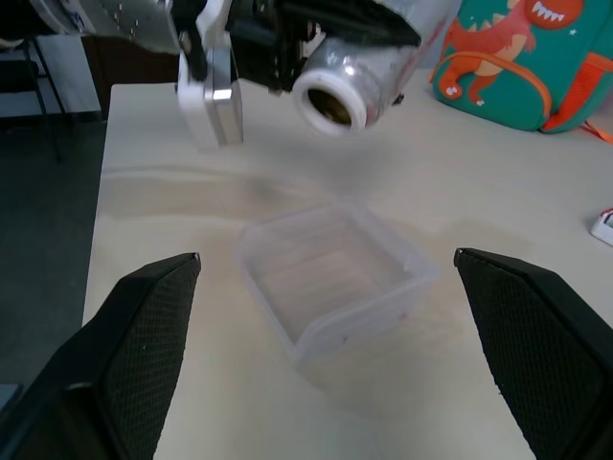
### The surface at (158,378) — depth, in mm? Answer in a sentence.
From where the picture was taken, the surface at (158,378) is about 72 mm away.

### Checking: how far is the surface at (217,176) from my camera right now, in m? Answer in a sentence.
Measured from the camera, the surface at (217,176) is 0.401 m away.

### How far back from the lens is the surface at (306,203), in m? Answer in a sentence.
Seen from the camera, the surface at (306,203) lies at a depth of 0.364 m.

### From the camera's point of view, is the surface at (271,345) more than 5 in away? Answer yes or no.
yes

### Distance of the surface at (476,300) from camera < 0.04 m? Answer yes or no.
no

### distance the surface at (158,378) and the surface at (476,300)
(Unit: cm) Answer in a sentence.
The distance of the surface at (158,378) from the surface at (476,300) is about 7.3 cm.

